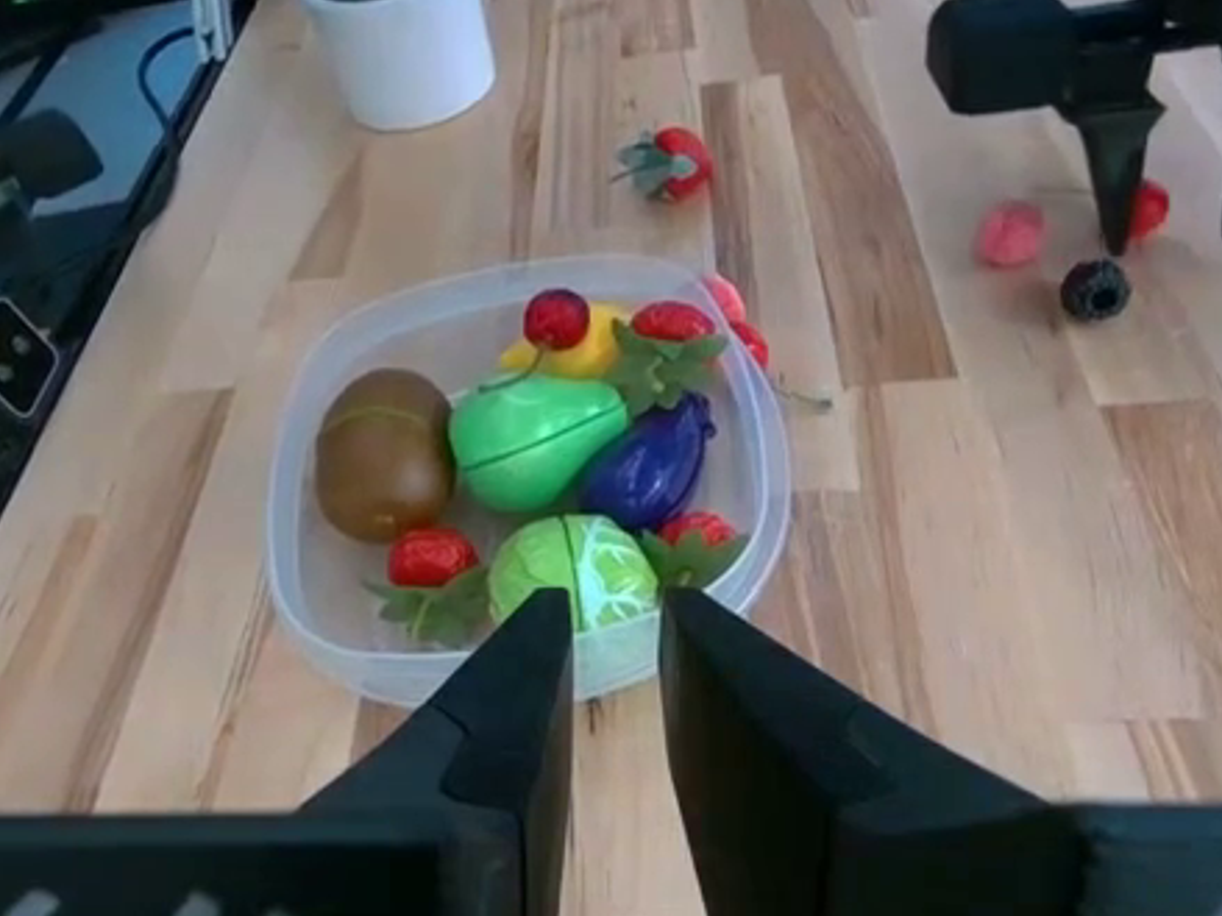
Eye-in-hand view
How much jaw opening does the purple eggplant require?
28 millimetres
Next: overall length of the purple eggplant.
47 millimetres
